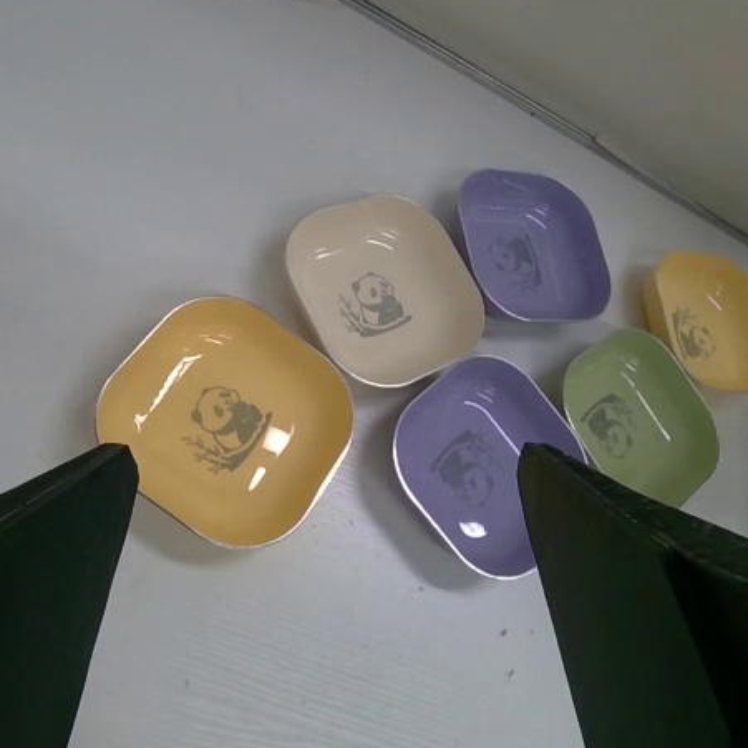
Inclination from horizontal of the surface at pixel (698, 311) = 8°
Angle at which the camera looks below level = 59°
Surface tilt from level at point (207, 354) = 19°
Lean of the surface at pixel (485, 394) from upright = 57°
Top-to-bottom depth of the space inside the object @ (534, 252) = 3 cm
